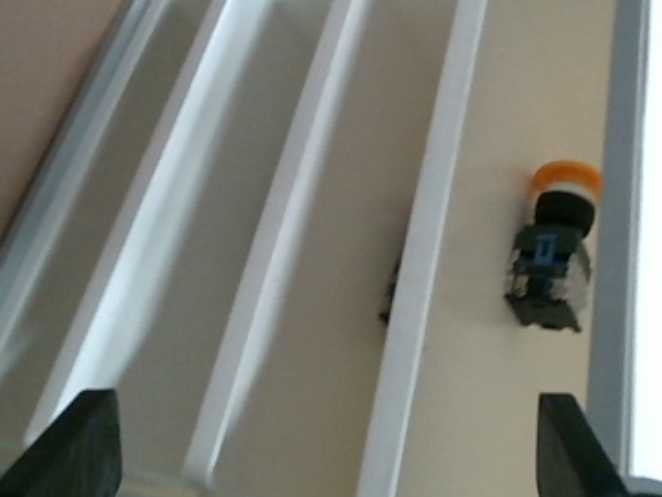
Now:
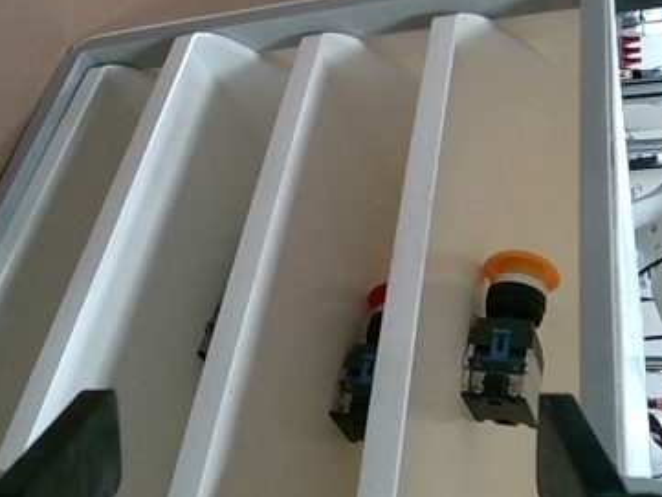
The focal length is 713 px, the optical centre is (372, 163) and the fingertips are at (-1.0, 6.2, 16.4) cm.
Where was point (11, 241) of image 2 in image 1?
[81, 158]
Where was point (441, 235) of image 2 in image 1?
[485, 145]
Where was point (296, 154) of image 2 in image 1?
[340, 67]
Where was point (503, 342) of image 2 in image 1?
[547, 247]
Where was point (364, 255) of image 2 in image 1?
[414, 171]
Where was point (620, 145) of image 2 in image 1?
[658, 41]
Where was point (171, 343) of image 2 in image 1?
[227, 243]
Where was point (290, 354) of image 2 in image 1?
[335, 257]
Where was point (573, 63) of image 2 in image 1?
out of view
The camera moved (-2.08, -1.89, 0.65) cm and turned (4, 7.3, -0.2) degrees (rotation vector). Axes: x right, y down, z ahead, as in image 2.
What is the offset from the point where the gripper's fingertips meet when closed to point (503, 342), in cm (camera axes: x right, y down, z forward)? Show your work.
Match in image 1: (547, 247)
Lens distortion: small
Corrected for the turn = (547, 247) rotated by (-4, -7.3, 0.2) degrees = (454, 296)
Shift in x = 454 - 503 = -49 px
Pixels from centre = 454 - 372 = 82 px
Depth = (focal length * move right - pixels from centre * move ahead) / shift = (713 * (-2.08) - 82 * 0.65) / (-49) = (-1483.04 - 53.3) / (-49) = -1536.34 / (-49) = 31.4 cm
Right of the camera = (x - centre x) * depth / focal length = (503 - 372) * 31.4 / 713 = 5.8 cm
Down from the camera = (y - centre y) * depth / focal length = (342 - 163) * 31.4 / 713 = 7.9 cm
From the fingertips = (right, down, depth) - fingertips = (5.8, 7.9, 31.4) - (-1.0, 6.2, 16.4) = (6.8, 1.7, 15.0) cm
Between the fingers? no
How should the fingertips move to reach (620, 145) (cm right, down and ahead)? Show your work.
Match in image 1: (658, 41)
Lens distortion: small
Corrected for the turn = (658, 41) rotated by (-4, -7.3, 0.2) degrees = (555, 96)
Shift in x = 555 - 620 = -65 px
Pixels from centre = 555 - 372 = 183 px
Depth = (focal length * move right - pixels from centre * move ahead) / shift = (713 * (-2.08) - 183 * 0.65) / (-65) = (-1483.04 - 118.95) / (-65) = -1601.99 / (-65) = 24.6 cm
Right of the camera = (x - centre x) * depth / focal length = (620 - 372) * 24.6 / 713 = 8.6 cm
Down from the camera = (y - centre y) * depth / focal length = (145 - 163) * 24.6 / 713 = -0.6 cm
From the fingertips = (right, down, depth) - fingertips = (8.6, -0.6, 24.6) - (-1.0, 6.2, 16.4) = (9.6, -6.8, 8.2) cm
Between the fingers? no
